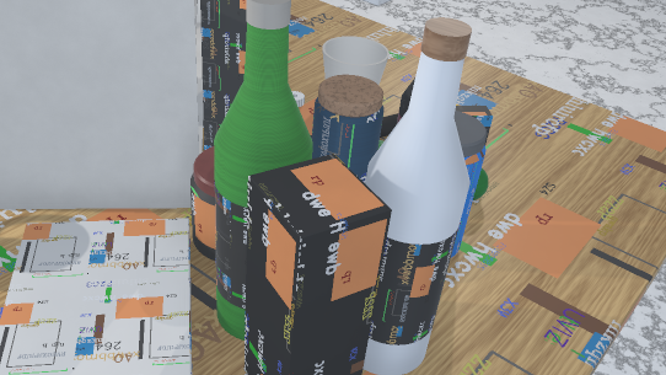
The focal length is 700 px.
Question: How much distance lies between the box at (310, 287) and the book at (92, 335), point to point, in mm? Just the number.
Answer: 223

Question: Estimate depth: the bottle at (419, 203). In mm, please. Just the number.
Answer: 491

Question: How far away from the viewer does the book at (92, 335) sit, in mm? Just the number.
Answer: 567

Question: Which of the box at (310, 287) and the spot at pixel (316, 105) is at the greater distance from the camera?
Answer: spot at pixel (316, 105)

Question: Checking: how far is the spot at pixel (343, 333) from my camera right now, in mm? Just the number.
Answer: 505

